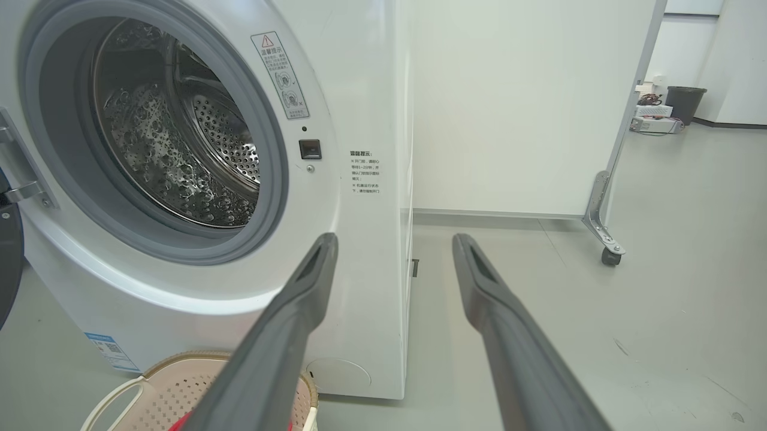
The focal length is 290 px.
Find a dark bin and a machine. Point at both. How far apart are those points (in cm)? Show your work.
Dark bin: at (683, 97), depth ~ 235.5 cm
Machine: at (206, 124), depth ~ 72.1 cm
Offset across the image ~ 314.3 cm
Depth offset = 235.5 - 72.1 = 163.4 cm
Straight-line distance = sqrt(offset across the image**2 + depth offset**2) = sqrt(314.3**2 + 163.4**2) = 354.2 cm
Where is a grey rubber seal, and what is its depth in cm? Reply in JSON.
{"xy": [70, 23], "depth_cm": 27.5}
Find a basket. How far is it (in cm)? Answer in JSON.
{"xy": [174, 384], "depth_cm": 47.4}
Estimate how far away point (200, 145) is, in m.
0.73
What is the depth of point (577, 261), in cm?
88.9
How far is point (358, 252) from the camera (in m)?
0.36
